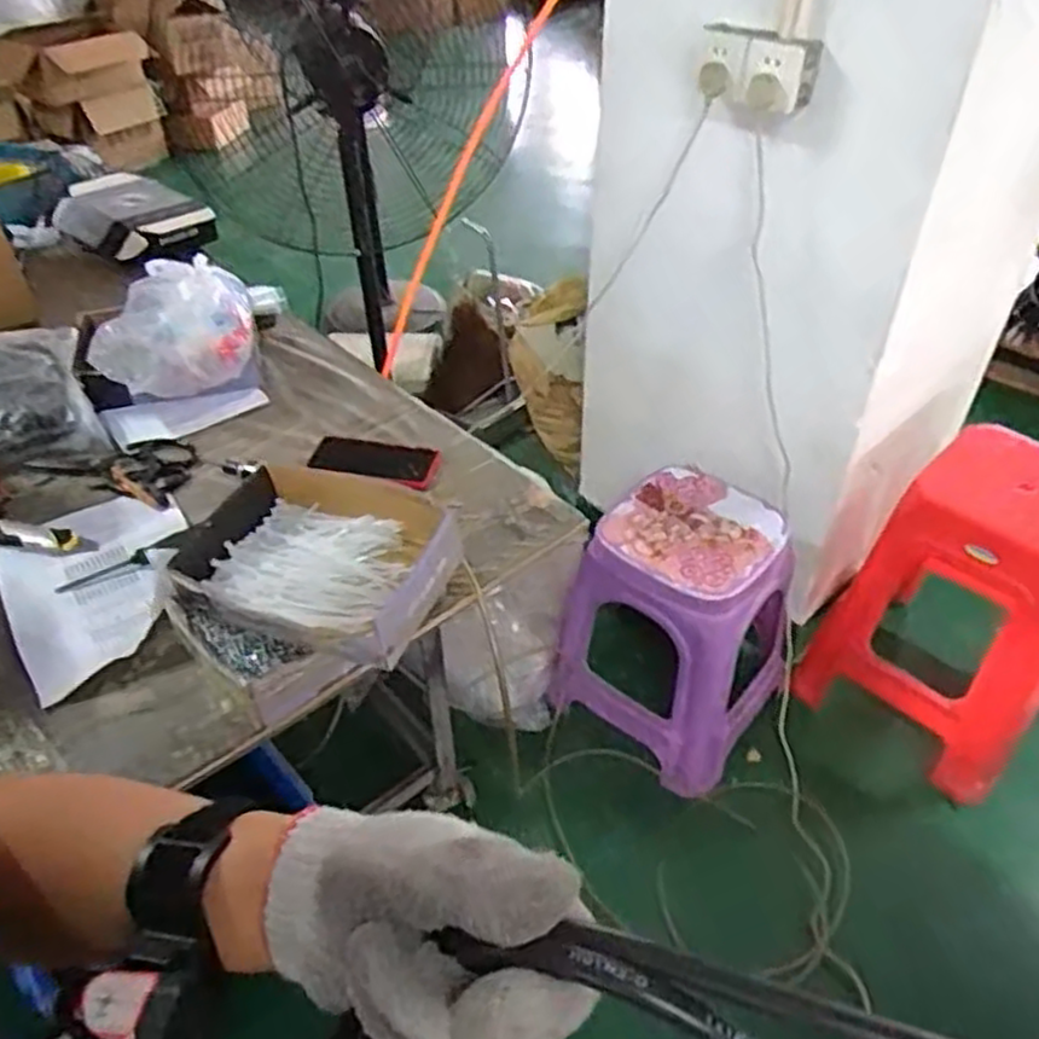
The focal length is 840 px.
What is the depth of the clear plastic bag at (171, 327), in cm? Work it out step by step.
Edge pixels: (89, 344), (255, 344)
Physical size ≈ 23.0 cm
Size in pixels = 255 - 89 = 166 px
Distance = focal length × physical size / size in pixels = 840 × 23.0 / 166 = 116.4 cm
